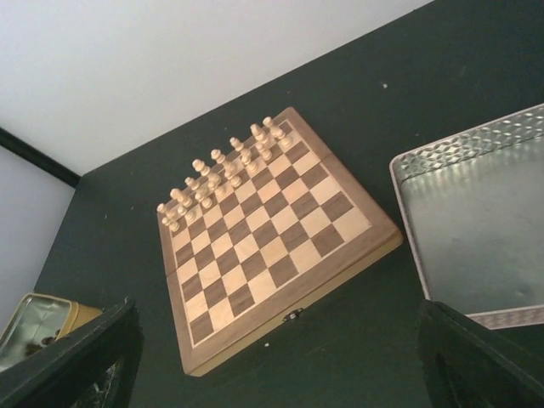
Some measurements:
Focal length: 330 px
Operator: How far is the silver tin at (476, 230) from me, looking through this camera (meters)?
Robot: The depth at the silver tin at (476, 230) is 0.314 m.
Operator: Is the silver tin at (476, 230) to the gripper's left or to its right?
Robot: The silver tin at (476, 230) lies to the gripper's right.
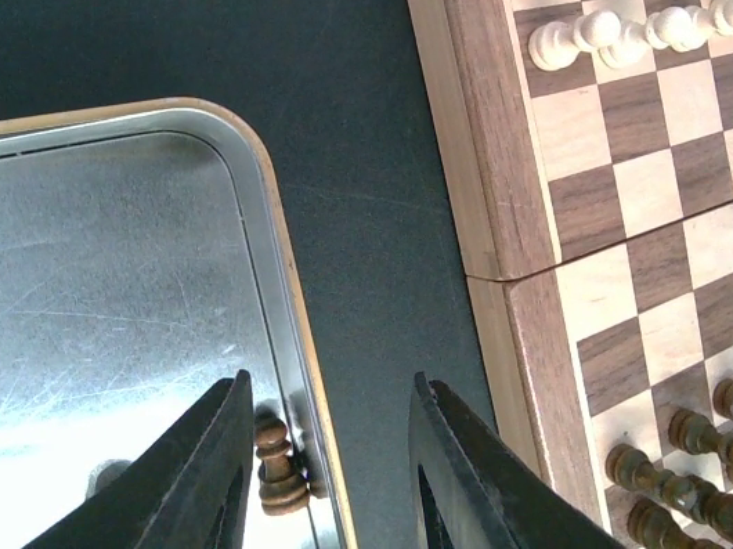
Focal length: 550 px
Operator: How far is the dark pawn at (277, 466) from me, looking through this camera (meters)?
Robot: The depth at the dark pawn at (277, 466) is 0.169 m.
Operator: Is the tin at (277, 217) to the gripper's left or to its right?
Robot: The tin at (277, 217) lies to the gripper's left.
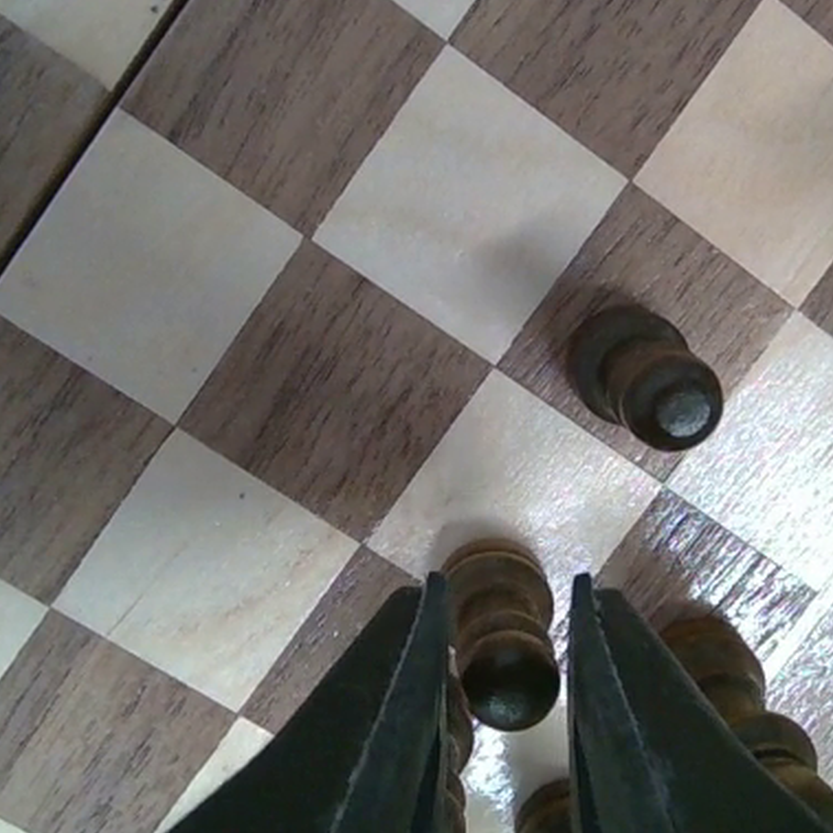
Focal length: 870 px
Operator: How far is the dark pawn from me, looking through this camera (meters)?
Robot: The depth at the dark pawn is 0.099 m.
